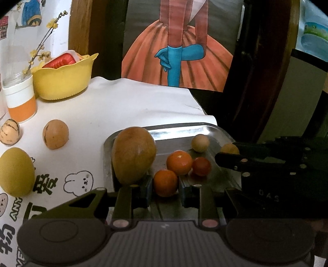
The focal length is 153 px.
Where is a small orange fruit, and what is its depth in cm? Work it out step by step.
Location: (165, 182)
Edge pixels: (165, 169), (165, 197)
Span in pixels = 197 − 169 = 28 px
Actual span ≈ 2.8 cm
Distance = focal length × actual span / span in pixels = 153 × 2.8 / 28 = 15.3 cm
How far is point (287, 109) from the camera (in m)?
0.518
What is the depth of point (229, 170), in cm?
20.2
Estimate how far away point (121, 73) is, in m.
0.676
